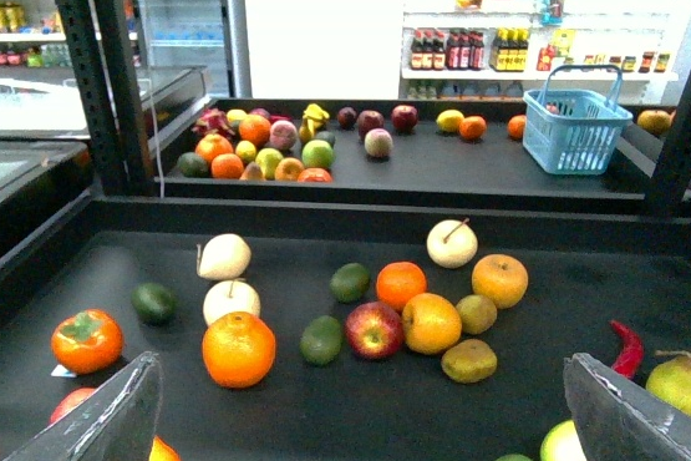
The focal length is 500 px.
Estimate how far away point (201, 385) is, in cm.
68.2
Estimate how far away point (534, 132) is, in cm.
157.9
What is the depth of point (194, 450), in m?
0.59
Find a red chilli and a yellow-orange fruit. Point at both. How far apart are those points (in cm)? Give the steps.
Red chilli: at (628, 348), depth ≈ 71.1 cm
Yellow-orange fruit: at (431, 323), depth ≈ 70.4 cm
Gap in the image plane ≈ 29.0 cm
Depth gap = 71.1 - 70.4 = 0.7 cm
Total distance = sqrt(gap in the image plane^2 + depth gap^2) = sqrt(29.0^2 + 0.7^2) = 29.0 cm
